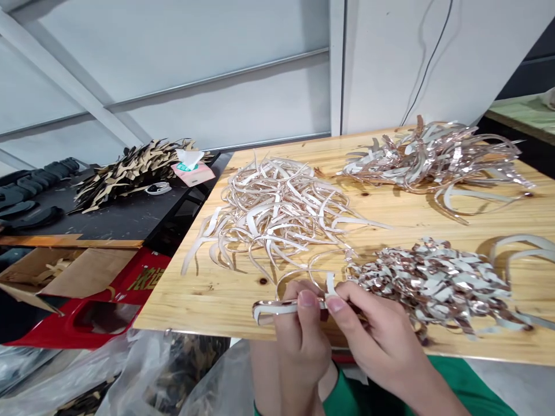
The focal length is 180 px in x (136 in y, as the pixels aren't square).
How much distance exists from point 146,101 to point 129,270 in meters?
0.842

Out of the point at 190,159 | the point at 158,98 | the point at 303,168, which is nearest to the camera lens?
the point at 303,168

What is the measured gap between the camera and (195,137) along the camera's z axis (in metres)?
0.768

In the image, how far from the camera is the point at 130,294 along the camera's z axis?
0.607 m

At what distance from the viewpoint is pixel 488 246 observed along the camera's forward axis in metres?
0.285

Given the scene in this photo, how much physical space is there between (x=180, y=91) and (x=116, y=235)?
710 mm

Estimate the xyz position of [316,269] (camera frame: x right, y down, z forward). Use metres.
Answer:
(0.065, 0.138, 0.306)

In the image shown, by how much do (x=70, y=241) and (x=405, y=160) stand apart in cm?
92.5

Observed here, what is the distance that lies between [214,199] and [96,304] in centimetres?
121.9

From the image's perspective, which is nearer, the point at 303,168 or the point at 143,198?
the point at 303,168

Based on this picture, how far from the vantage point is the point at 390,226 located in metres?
0.350

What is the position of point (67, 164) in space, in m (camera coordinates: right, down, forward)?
(-1.141, -0.313, 0.980)

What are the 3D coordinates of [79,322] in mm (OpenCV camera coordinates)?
(-1127, 873, 1021)

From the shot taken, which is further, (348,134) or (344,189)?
(348,134)

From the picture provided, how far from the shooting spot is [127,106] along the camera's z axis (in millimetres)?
720

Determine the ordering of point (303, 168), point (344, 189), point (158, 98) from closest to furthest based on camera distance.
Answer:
point (303, 168)
point (344, 189)
point (158, 98)

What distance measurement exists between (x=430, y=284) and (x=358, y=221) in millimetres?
190

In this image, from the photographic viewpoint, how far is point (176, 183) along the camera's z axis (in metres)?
0.632

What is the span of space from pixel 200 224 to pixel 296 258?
267mm

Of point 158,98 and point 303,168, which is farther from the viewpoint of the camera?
point 158,98

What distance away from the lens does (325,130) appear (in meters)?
0.731

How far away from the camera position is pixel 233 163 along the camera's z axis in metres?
0.690

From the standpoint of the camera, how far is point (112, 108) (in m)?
0.719
